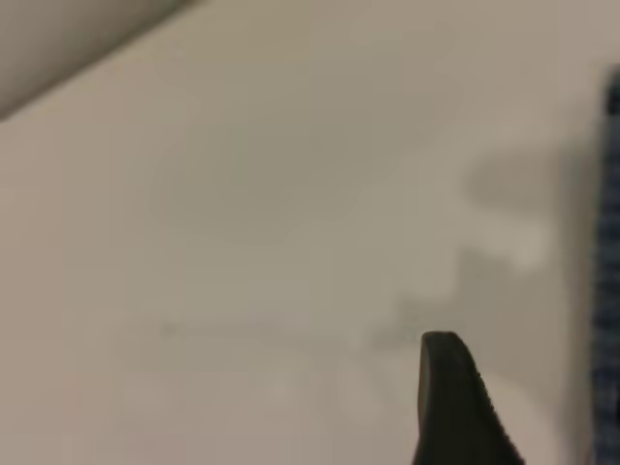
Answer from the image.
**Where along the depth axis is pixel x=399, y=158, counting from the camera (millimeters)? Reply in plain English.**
The camera sees pixel x=399, y=158 at a depth of 270 millimetres.

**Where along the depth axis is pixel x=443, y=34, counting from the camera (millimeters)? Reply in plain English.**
The camera sees pixel x=443, y=34 at a depth of 268 millimetres.

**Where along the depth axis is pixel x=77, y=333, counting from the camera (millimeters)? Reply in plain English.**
The camera sees pixel x=77, y=333 at a depth of 331 millimetres.

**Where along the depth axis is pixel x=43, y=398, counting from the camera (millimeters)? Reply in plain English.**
The camera sees pixel x=43, y=398 at a depth of 334 millimetres.

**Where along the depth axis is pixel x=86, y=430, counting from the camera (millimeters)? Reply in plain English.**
The camera sees pixel x=86, y=430 at a depth of 319 millimetres.

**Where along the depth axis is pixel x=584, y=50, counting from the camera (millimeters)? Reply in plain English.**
The camera sees pixel x=584, y=50 at a depth of 247 millimetres.

